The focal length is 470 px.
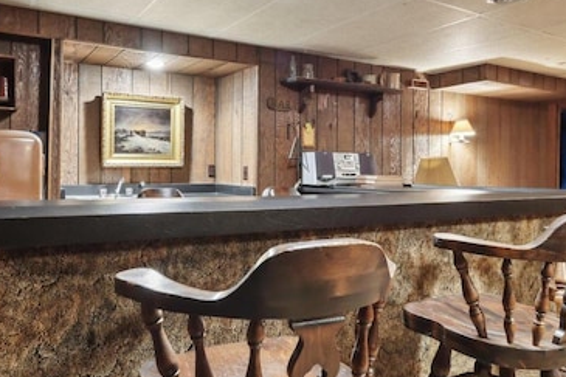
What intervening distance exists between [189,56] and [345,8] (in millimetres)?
1378

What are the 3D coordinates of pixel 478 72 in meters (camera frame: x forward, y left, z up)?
(5.06, -2.03, 1.23)

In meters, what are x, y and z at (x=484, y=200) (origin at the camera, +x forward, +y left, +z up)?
(1.83, -0.75, -0.04)

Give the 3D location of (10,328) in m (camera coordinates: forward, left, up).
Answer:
(1.06, 0.62, -0.32)

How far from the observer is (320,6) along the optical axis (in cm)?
312

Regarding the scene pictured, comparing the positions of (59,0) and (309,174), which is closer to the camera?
(59,0)

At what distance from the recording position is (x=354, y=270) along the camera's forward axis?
82cm

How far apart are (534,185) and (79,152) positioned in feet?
19.5

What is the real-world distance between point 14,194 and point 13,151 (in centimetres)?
26

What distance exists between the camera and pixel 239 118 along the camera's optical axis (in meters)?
4.47

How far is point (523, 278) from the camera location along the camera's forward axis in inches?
87.5

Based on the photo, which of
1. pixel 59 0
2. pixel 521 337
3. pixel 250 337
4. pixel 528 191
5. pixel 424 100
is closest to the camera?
pixel 250 337

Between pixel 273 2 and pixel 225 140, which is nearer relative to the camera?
pixel 273 2

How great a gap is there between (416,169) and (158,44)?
3.18 m

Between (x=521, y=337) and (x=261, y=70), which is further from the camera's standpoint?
(x=261, y=70)

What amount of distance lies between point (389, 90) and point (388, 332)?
11.6ft

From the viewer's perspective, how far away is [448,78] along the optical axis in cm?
537

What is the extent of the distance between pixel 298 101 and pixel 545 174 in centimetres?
432

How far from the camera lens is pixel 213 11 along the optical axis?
3.19m

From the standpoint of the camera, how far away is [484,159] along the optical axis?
6224 millimetres

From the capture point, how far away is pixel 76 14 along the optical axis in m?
3.23

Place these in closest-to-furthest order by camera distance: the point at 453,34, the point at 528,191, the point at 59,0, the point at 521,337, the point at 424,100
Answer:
the point at 521,337
the point at 528,191
the point at 59,0
the point at 453,34
the point at 424,100

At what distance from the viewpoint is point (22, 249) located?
3.46 ft
